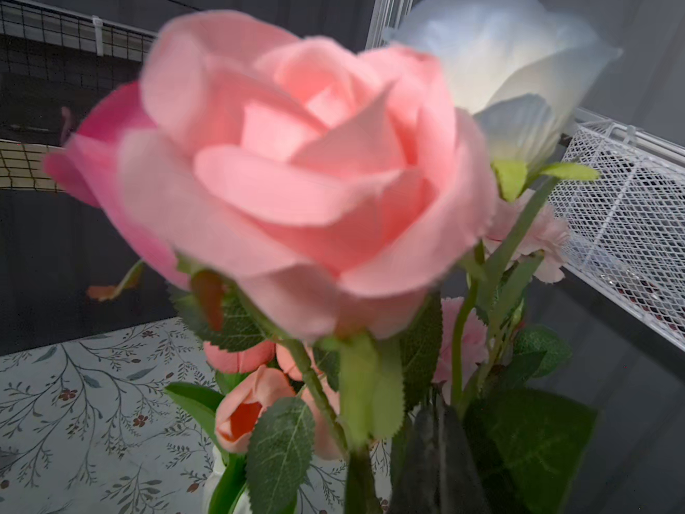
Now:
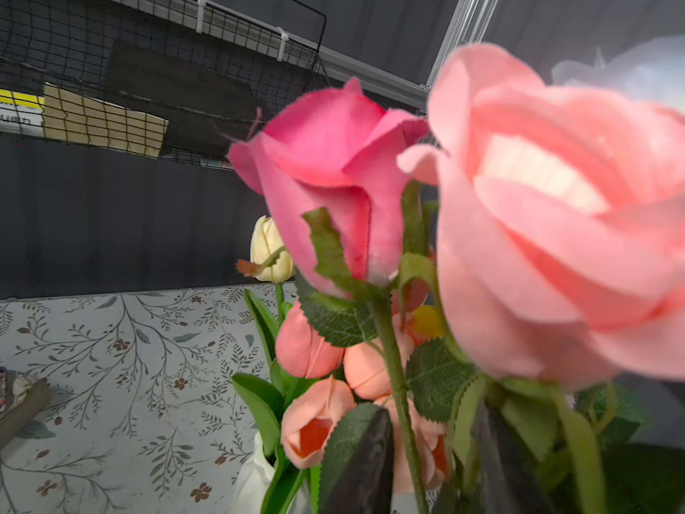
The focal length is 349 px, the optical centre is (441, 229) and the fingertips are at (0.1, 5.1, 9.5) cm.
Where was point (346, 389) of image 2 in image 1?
[278, 374]
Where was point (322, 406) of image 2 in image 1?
[248, 391]
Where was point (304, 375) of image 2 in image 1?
[237, 370]
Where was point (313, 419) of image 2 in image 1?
[240, 405]
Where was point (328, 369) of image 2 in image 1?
[260, 360]
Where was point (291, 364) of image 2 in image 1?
[219, 360]
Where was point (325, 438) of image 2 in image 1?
[255, 420]
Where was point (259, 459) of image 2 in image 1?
[218, 469]
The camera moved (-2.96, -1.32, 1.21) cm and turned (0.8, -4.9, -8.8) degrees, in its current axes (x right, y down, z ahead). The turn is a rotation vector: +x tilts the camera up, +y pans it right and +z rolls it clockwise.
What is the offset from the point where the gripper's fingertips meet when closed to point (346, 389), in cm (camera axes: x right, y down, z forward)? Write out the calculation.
Match in image 1: (278, 374)
Lens distortion: small
Without the rotation = (278, 374) rotated by (-0.8, 4.9, 8.8) degrees = (293, 351)
Disparity in x = 293 - 346 = -53 px
Pixels from centre = 293 - 441 = -148 px
Depth = (focal length * move right - pixels from centre * move ahead) / disparity = (349 * (-2.96) - (-148) * 1.21) / (-53) = (-1033.04 - (-179.08)) / (-53) = -853.96 / (-53) = 16.1 cm
Right of the camera ≈ -4.4 cm
Down from the camera ≈ 6.9 cm
Offset = (right, down, depth) - fingertips = (-4.4, 6.9, 16.1) - (0.1, 5.1, 9.5) = (-4.5, 1.8, 6.6) cm
Would closing now pinch that exact spot? no
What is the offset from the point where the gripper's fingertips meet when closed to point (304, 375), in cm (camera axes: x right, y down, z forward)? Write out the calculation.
Match in image 1: (237, 370)
Lens distortion: small
Without the rotation = (237, 370) rotated by (-0.8, 4.9, 8.8) degrees = (256, 340)
Disparity in x = 256 - 304 = -48 px
Pixels from centre = 256 - 441 = -185 px
Depth = (focal length * move right - pixels from centre * move ahead) / disparity = (349 * (-2.96) - (-185) * 1.21) / (-48) = (-1033.04 - (-223.85)) / (-48) = -809.19 / (-48) = 16.9 cm
Right of the camera ≈ -6.6 cm
Down from the camera ≈ 6.6 cm
Offset = (right, down, depth) - fingertips = (-6.6, 6.6, 16.9) - (0.1, 5.1, 9.5) = (-6.7, 1.5, 7.4) cm
Would closing now pinch that exact spot? no
